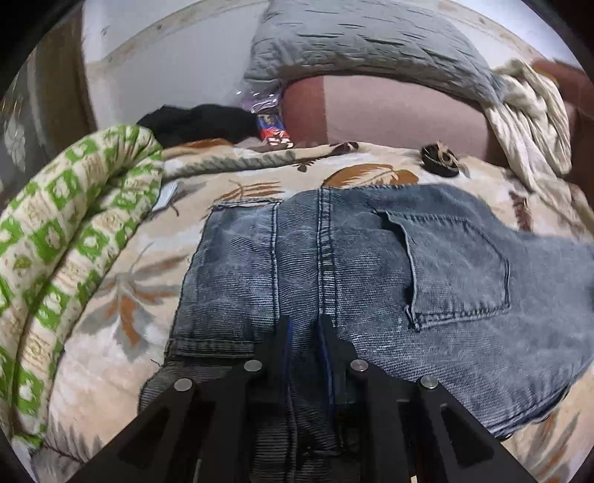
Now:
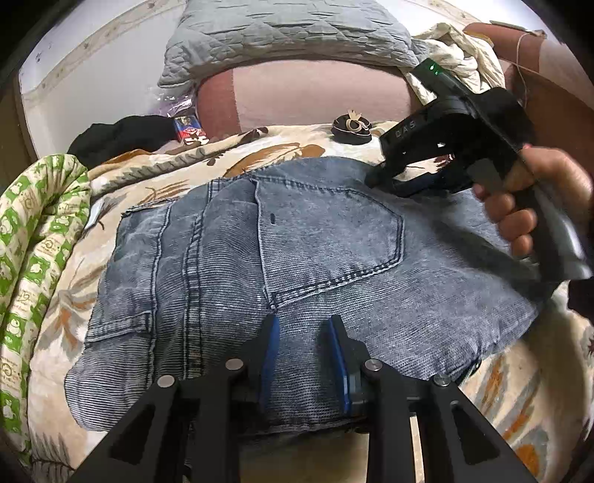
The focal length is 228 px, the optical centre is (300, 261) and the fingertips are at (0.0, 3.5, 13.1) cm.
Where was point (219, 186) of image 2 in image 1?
[330, 197]
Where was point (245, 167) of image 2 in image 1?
[343, 182]
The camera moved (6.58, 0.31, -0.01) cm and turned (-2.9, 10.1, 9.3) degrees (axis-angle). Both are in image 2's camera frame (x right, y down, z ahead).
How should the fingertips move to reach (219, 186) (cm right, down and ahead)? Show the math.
In image 1: (330, 197)
Lens distortion: too large to triangulate
Depth by eye ≈ 19.5 cm
Right of the camera ≈ -7.5 cm
Down from the camera ≈ -7.0 cm
From the fingertips = (right, down, depth) − fingertips = (-7.5, -7.0, 19.5) − (0.0, 3.5, 13.1) = (-7.5, -10.5, 6.4) cm
Between the fingers? no
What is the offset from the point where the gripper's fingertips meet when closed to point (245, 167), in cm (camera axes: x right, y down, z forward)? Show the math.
In image 1: (343, 182)
Lens distortion: too large to triangulate
Depth by eye ≈ 30.1 cm
Right of the camera ≈ -7.8 cm
Down from the camera ≈ -13.4 cm
From the fingertips = (right, down, depth) − fingertips = (-7.8, -13.4, 30.1) − (0.0, 3.5, 13.1) = (-7.8, -16.9, 17.0) cm
Between the fingers? no
